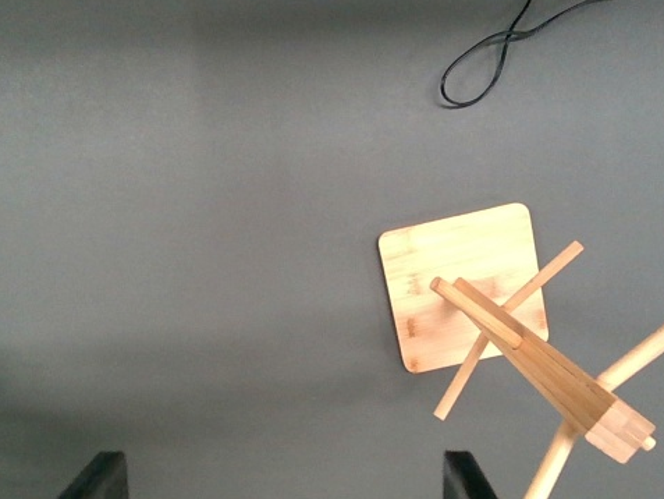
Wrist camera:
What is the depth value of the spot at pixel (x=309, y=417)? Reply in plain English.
Roughly 23.9 inches.
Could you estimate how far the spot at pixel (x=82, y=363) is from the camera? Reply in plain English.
I'd estimate 23.6 inches.
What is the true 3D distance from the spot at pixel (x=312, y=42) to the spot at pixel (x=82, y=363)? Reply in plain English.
Close to 17.0 inches.
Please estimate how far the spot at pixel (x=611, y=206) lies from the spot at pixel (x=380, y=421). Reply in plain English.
Looks like 13.4 inches.
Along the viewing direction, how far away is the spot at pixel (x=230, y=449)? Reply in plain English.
About 24.1 inches from the camera.
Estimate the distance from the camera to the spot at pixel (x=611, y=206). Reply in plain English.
Somewhere near 22.8 inches.
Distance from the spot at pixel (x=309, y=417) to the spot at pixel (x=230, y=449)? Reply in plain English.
About 4.0 inches, straight-line.
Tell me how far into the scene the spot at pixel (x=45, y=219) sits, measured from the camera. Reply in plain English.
It's about 22.7 inches away.
